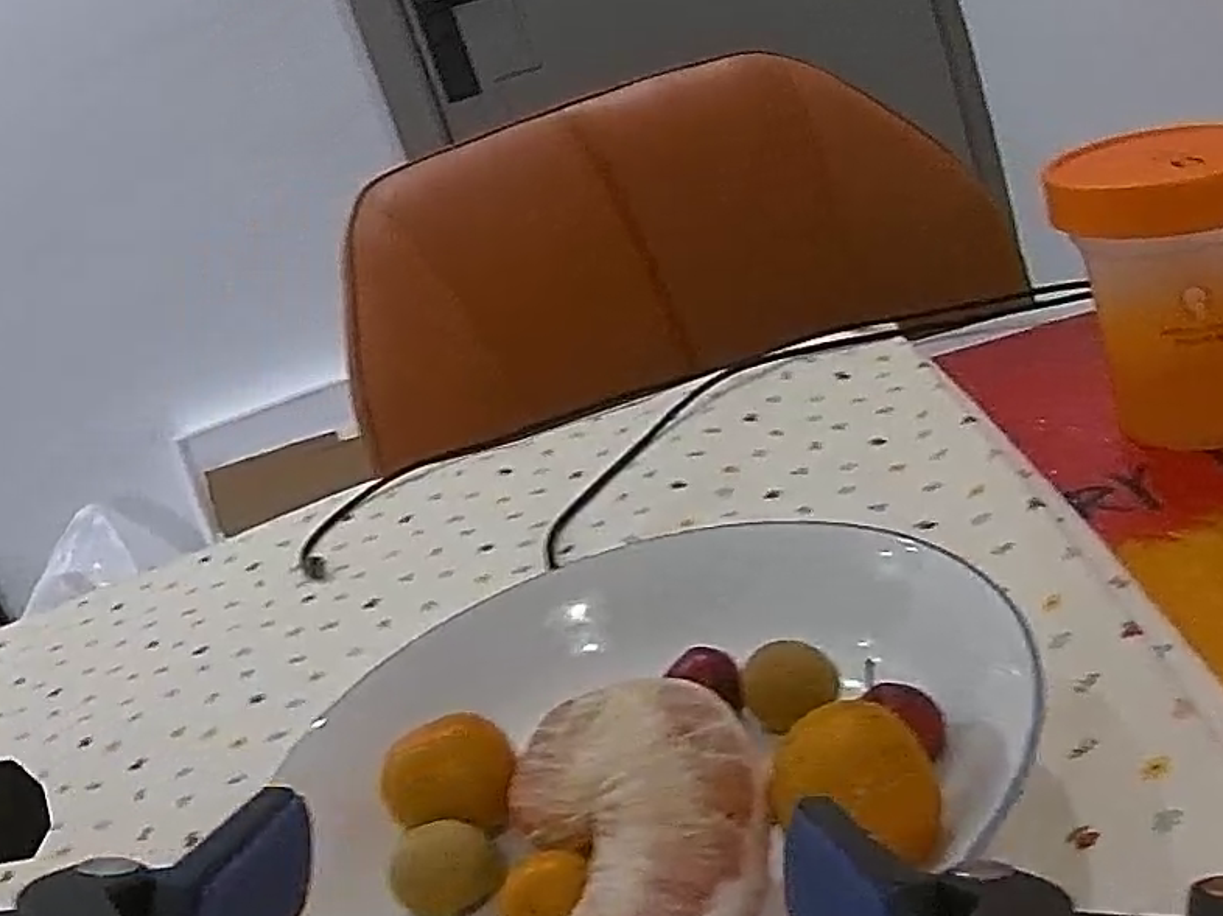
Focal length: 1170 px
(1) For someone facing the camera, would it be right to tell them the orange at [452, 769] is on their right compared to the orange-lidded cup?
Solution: Yes
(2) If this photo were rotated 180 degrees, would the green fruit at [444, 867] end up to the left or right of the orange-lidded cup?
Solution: Right
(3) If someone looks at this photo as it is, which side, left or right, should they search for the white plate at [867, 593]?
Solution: Right
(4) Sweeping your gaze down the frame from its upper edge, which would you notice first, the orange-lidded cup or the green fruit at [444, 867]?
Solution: The orange-lidded cup
